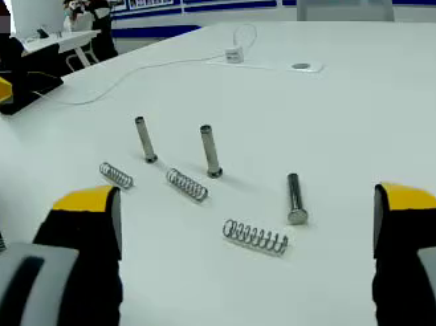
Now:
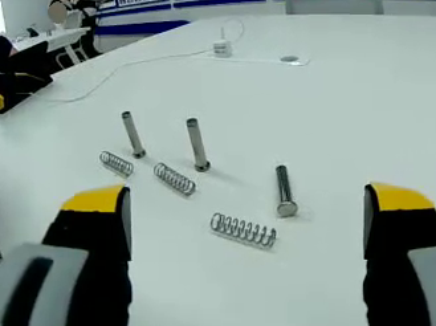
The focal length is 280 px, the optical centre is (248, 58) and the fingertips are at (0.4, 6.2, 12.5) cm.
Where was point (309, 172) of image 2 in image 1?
[319, 179]
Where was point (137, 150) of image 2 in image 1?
[148, 155]
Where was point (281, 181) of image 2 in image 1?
[293, 189]
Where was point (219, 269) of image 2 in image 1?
[230, 276]
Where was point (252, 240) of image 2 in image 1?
[264, 247]
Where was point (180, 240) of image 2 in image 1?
[192, 246]
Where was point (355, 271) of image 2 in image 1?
[365, 273]
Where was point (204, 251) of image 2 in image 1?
[215, 258]
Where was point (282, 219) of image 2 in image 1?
[293, 226]
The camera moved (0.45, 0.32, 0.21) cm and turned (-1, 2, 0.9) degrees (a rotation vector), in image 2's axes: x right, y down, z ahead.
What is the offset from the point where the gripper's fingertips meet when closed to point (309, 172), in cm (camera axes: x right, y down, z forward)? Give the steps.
Same point in image 1: (319, 179)
Lens distortion: too large to triangulate
Depth by eye ≈ 25.1 cm
Right of the camera ≈ 5.9 cm
Down from the camera ≈ 11.1 cm
Offset = (right, down, depth) − fingertips = (5.9, 11.1, 25.1) − (0.4, 6.2, 12.5) = (5.5, 4.9, 12.6) cm
Between the fingers? no
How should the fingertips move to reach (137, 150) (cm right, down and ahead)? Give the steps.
Same point in image 1: (148, 155)
Lens distortion: too large to triangulate
Depth by eye ≈ 30.4 cm
Right of the camera ≈ -13.4 cm
Down from the camera ≈ 11.1 cm
Offset = (right, down, depth) − fingertips = (-13.4, 11.1, 30.4) − (0.4, 6.2, 12.5) = (-13.8, 4.9, 17.9) cm
Between the fingers? no
